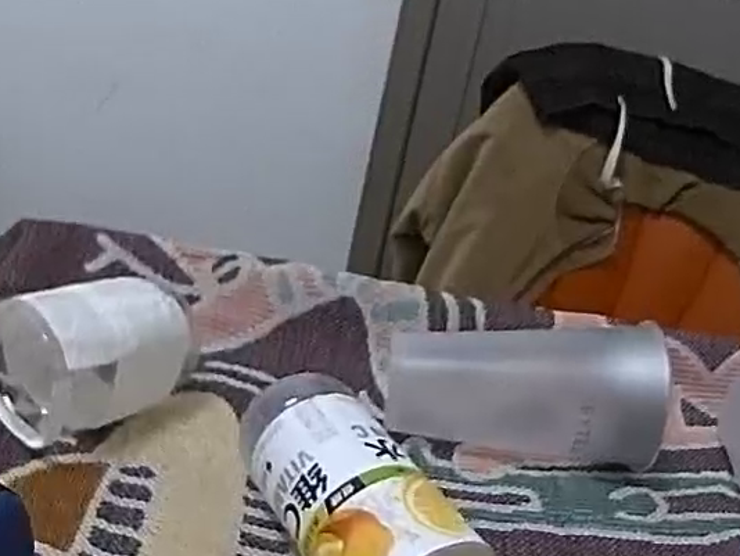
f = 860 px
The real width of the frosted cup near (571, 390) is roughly 71 mm.
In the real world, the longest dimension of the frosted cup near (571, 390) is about 152 mm.
